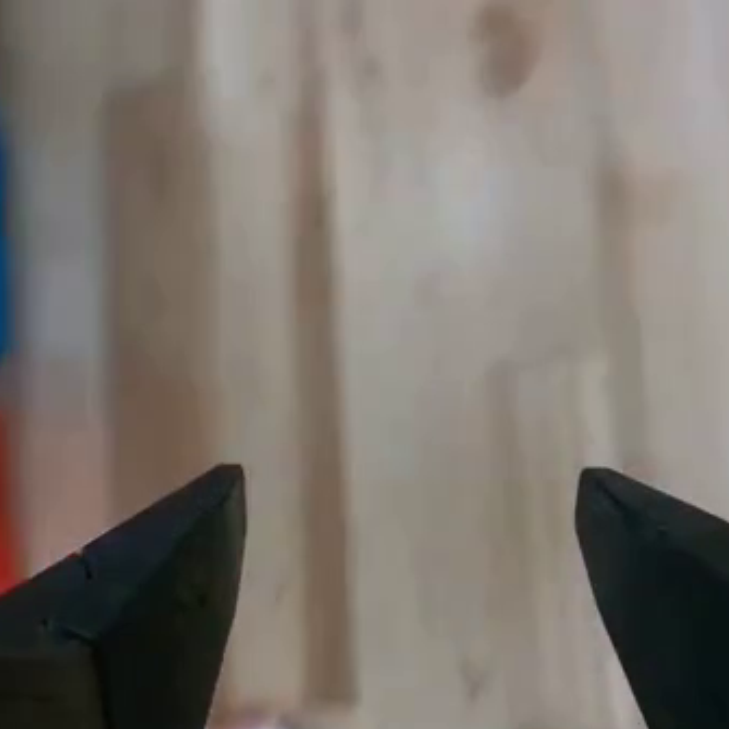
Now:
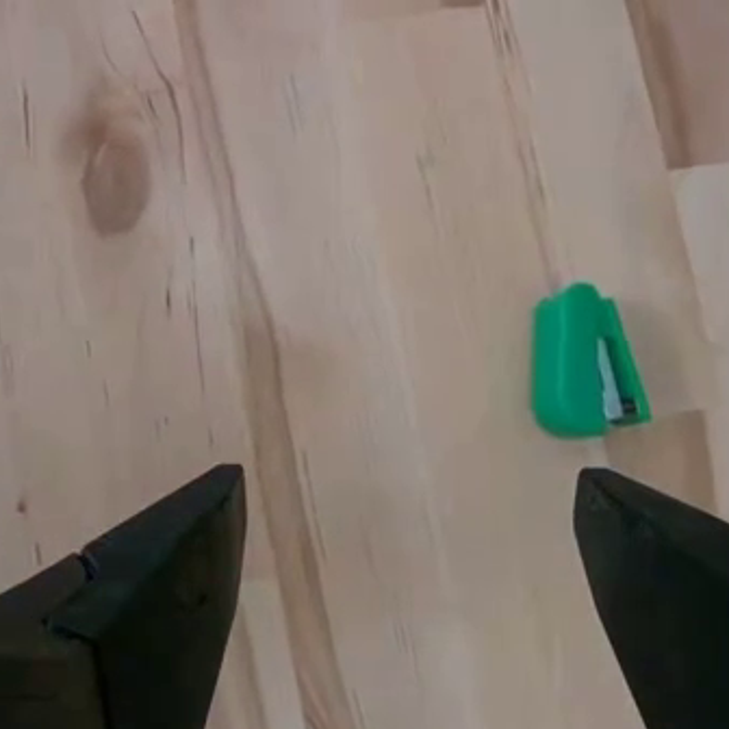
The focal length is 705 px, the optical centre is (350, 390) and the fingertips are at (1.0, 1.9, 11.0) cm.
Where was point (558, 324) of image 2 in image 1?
out of view
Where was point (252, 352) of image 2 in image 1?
[606, 200]
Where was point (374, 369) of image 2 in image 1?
[706, 211]
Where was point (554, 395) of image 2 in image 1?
out of view
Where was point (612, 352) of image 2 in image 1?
out of view
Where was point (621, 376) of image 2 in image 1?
out of view
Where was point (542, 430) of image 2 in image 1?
out of view
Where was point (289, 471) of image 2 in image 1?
[628, 309]
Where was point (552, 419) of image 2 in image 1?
out of view
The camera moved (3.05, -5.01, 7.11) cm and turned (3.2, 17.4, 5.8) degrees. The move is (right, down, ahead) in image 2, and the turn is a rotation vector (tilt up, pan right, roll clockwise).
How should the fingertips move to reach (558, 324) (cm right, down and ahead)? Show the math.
Match in image 1: out of view, so can't triangulate
Depth by eye ≈ 18.3 cm
Right of the camera = (x - centre x) · depth / focal length = (558 - 350) · 18.3 / 705 = 5.4 cm
Down from the camera = (y - centre y) · depth / focal length = (324 - 390) · 18.3 / 705 = -1.7 cm
Offset = (right, down, depth) - fingertips = (5.4, -1.7, 18.3) - (1.0, 1.9, 11.0) = (4.4, -3.6, 7.3) cm
Between the fingers? no
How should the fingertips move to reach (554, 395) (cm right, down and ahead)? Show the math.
Match in image 1: out of view, so can't triangulate
Depth by eye ≈ 18.3 cm
Right of the camera = (x - centre x) · depth / focal length = (554 - 350) · 18.3 / 705 = 5.3 cm
Down from the camera = (y - centre y) · depth / focal length = (395 - 390) · 18.3 / 705 = 0.1 cm
Offset = (right, down, depth) - fingertips = (5.3, 0.1, 18.3) - (1.0, 1.9, 11.0) = (4.3, -1.8, 7.3) cm
Between the fingers? no
